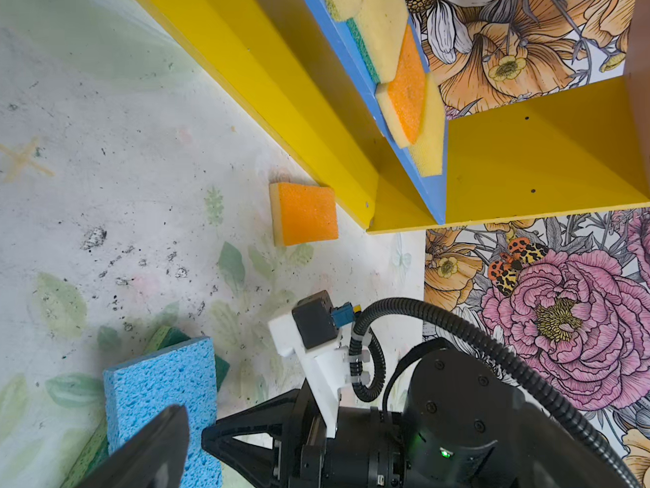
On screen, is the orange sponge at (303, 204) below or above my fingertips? Above.
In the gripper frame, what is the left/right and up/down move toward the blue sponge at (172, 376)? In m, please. 0.129 meters left, then 0.107 meters down.
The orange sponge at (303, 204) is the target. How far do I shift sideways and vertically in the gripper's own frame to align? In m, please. 0.057 meters left, then 0.066 meters down.
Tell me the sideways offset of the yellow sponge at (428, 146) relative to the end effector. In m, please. 0.096 meters right.
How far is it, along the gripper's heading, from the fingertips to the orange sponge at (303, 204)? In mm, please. 329 millimeters.
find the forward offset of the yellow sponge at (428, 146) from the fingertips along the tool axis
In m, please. 0.336 meters.
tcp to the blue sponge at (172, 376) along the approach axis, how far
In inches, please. 4.5 inches.
